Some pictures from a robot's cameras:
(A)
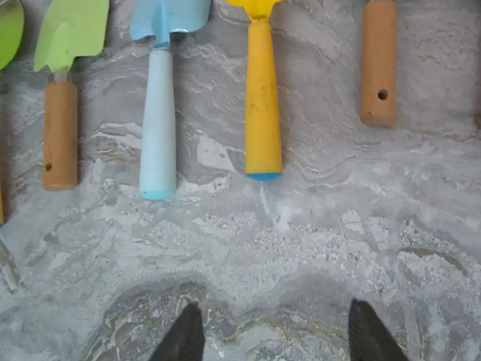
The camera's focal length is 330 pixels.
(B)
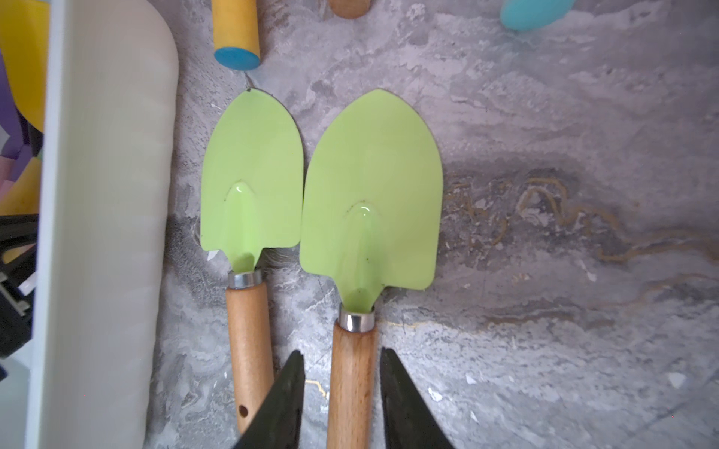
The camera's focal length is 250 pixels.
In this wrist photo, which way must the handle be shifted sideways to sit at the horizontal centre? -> right
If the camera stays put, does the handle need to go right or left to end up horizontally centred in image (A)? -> right
